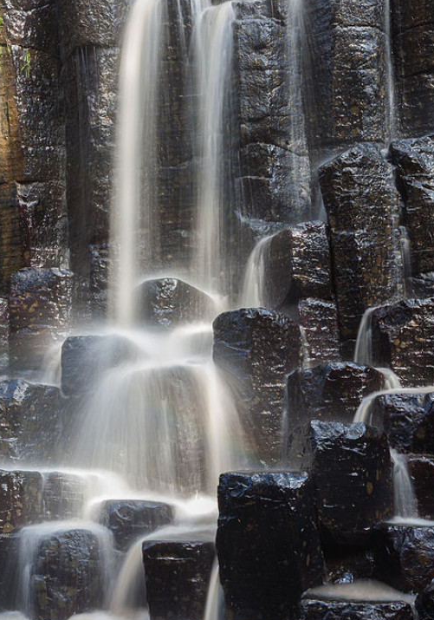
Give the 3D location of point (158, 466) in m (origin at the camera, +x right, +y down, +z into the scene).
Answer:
(-0.55, 1.45, 7.19)

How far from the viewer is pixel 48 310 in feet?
31.7

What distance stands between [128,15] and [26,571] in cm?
848

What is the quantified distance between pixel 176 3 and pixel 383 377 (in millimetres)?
7124

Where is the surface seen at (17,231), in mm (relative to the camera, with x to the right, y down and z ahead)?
(-2873, -1123, 11320)

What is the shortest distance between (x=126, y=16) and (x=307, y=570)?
909 cm

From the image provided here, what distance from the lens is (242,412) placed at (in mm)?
7300

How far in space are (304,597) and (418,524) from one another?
40.1 inches

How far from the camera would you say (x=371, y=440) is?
4.97 meters

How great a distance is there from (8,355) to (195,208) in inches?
127

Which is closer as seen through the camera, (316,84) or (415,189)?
(415,189)

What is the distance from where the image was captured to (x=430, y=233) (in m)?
9.06

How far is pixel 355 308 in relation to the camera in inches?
343

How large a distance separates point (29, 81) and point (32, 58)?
1.23 feet

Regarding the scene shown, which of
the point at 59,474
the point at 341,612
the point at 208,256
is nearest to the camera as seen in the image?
the point at 341,612

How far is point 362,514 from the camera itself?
4865 millimetres

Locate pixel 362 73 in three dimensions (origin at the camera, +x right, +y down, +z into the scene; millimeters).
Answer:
(2017, -3274, 10696)

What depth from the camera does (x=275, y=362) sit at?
7356mm

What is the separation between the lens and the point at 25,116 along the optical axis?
1158 cm

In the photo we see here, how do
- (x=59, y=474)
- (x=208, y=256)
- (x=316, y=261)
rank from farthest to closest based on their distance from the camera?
(x=208, y=256)
(x=316, y=261)
(x=59, y=474)

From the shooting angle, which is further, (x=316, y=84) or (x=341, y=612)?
(x=316, y=84)

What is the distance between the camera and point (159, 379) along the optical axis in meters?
7.49

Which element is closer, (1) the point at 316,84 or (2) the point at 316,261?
(2) the point at 316,261
